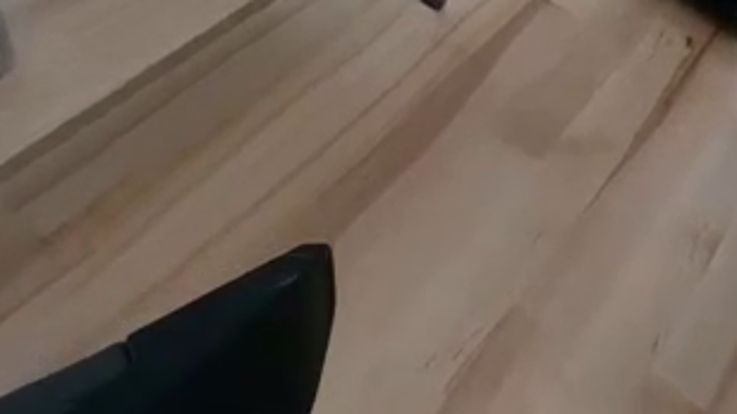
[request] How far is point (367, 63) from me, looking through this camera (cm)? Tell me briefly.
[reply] Point (367, 63) sits 56.6 cm from the camera.
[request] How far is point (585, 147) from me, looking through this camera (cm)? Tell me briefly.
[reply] Point (585, 147) sits 55.5 cm from the camera.
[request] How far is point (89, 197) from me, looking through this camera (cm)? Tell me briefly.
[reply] Point (89, 197) sits 48.3 cm from the camera.
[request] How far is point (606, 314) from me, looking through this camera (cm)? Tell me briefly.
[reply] Point (606, 314) sits 48.5 cm from the camera.
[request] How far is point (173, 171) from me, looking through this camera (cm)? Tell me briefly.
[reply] Point (173, 171) sits 50.0 cm from the camera.
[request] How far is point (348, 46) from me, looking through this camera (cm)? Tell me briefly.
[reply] Point (348, 46) sits 57.2 cm from the camera.
